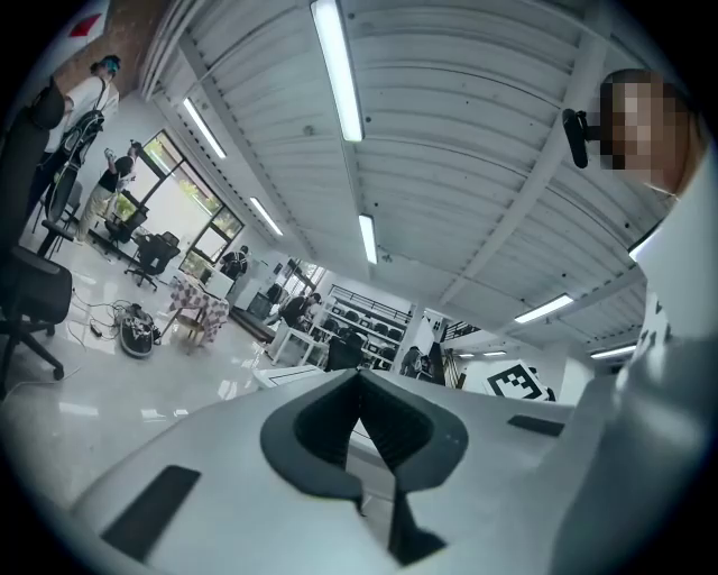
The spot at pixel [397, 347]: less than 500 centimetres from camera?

yes

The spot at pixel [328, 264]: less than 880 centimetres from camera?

yes

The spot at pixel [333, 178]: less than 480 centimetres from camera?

yes

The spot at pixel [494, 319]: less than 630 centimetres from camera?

yes

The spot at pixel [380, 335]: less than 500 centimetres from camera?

yes

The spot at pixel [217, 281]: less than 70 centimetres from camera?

no

